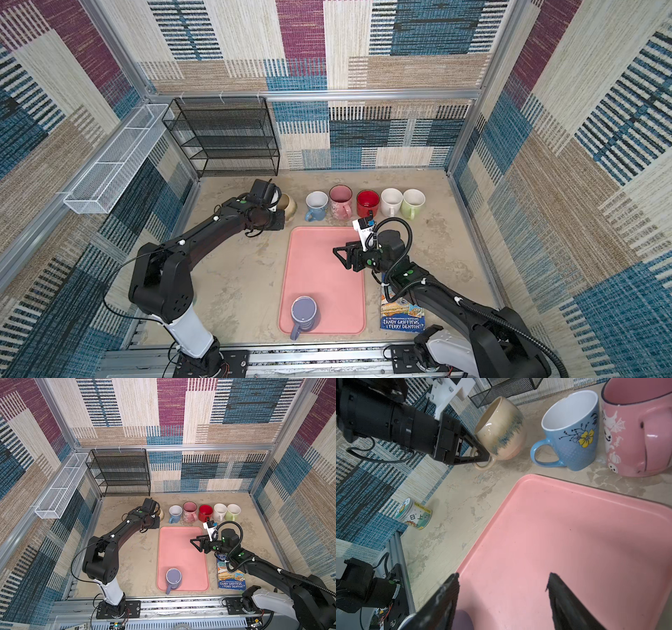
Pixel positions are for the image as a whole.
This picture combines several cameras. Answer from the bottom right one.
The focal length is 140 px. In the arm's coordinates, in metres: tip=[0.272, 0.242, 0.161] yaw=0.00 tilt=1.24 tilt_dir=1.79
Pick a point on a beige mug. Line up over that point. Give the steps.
Beige mug: pixel (500, 430)
Where the gripper would land: (559, 606)
Offset right in the image ≈ -0.006 m
Offset up in the image ≈ 0.227 m
Image right, in the arm's axes = (cos(yaw), sin(yaw)) = (cos(0.00), sin(0.00)) = (1.000, 0.000)
Image up, in the arm's axes = (-sin(yaw), cos(yaw)) = (0.000, 1.000)
Move = offset right · image right + offset up · image up = -0.006 · (1.000, 0.000) + 0.227 · (0.000, 1.000) = (-0.006, 0.227) m
New position = tip + move = (0.272, 0.242) + (-0.006, 0.227) = (0.266, 0.469) m
Distance to move = √((-0.006)² + 0.227²) = 0.227 m
Lined up before the move (within 0.02 m)? 0.227 ≥ 0.02, so no
